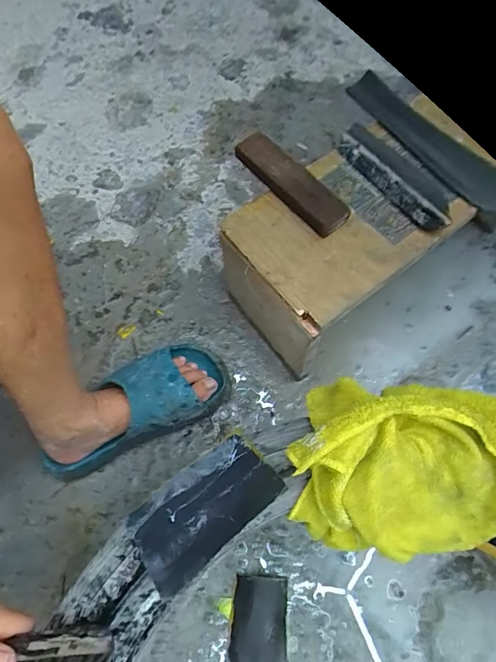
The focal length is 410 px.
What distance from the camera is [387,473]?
0.289 metres

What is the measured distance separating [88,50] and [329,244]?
2.702 ft

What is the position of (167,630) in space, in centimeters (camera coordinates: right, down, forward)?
(-8.9, 33.4, 45.8)

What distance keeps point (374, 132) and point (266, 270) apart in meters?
0.229

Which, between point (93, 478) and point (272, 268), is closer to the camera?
point (272, 268)

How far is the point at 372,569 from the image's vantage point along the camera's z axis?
48.7 centimetres

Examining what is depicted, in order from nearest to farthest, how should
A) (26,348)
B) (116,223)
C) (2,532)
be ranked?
(26,348) < (2,532) < (116,223)

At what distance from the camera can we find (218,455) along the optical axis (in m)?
0.330

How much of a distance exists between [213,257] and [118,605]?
19.86 inches

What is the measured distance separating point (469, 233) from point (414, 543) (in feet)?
1.734

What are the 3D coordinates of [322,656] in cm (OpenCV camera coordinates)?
(8.4, 36.7, 46.2)

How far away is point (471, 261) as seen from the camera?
64.5 cm

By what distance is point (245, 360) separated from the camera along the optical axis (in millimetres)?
608

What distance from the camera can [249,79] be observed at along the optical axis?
2.756 feet

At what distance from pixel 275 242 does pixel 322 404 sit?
20.2 cm

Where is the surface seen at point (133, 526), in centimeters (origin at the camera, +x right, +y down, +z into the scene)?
(-8.9, 15.2, 31.9)

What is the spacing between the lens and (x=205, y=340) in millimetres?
626

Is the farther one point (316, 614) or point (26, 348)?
point (316, 614)

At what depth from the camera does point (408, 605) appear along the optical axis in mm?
472

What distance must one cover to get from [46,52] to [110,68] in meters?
0.161

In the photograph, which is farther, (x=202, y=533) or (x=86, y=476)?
(x=86, y=476)

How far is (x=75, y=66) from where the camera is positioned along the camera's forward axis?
89.1 centimetres

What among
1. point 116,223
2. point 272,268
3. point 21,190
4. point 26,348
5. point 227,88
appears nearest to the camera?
point 21,190
